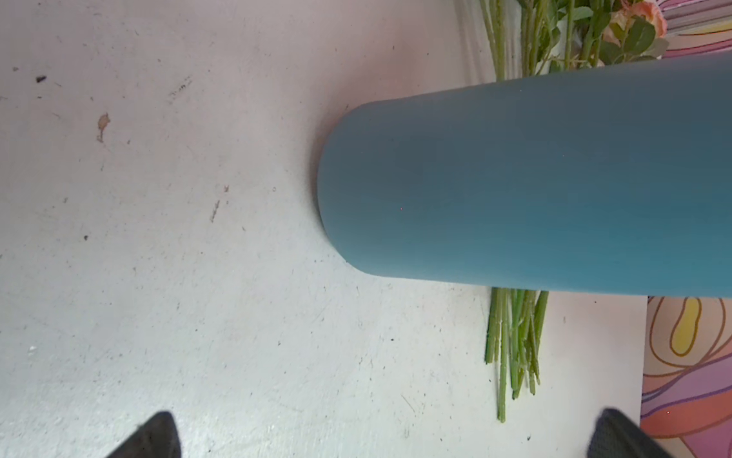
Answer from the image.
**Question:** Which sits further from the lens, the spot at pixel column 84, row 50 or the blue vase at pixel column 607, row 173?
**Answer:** spot at pixel column 84, row 50

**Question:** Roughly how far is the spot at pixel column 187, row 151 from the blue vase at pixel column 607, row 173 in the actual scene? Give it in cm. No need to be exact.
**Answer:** 17

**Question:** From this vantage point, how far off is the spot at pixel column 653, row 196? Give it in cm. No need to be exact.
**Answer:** 13

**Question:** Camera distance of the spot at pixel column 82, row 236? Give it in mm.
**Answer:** 174

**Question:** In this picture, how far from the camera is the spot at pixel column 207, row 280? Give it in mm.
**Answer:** 208

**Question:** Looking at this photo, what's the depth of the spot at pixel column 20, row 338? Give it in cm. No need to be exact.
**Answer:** 16

